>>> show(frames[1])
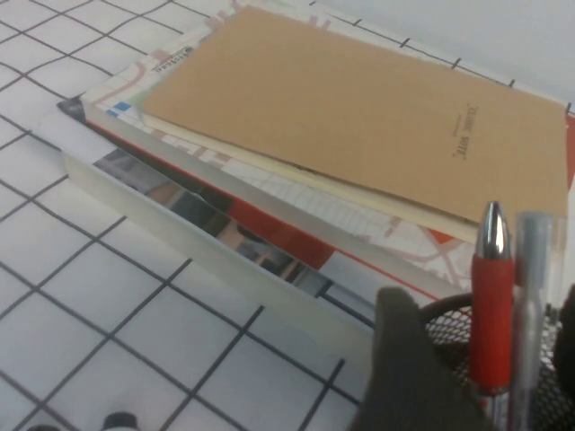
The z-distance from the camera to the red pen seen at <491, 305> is 16 cm.
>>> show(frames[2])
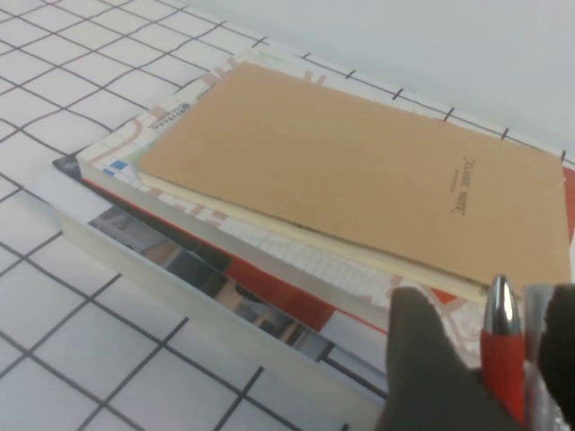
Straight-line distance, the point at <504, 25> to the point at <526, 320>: 34 cm.
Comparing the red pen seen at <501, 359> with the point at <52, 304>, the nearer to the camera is the red pen seen at <501, 359>.
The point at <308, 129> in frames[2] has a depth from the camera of 31 cm.
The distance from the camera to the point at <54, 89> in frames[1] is 37 cm.
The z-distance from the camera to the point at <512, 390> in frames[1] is 17 cm.
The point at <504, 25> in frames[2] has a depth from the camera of 43 cm.
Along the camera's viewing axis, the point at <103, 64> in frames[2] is 45 cm out.
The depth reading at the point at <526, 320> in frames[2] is 16 cm.
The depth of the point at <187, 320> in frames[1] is 26 cm.
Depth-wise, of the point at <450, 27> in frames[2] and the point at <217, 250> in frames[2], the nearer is the point at <217, 250> in frames[2].
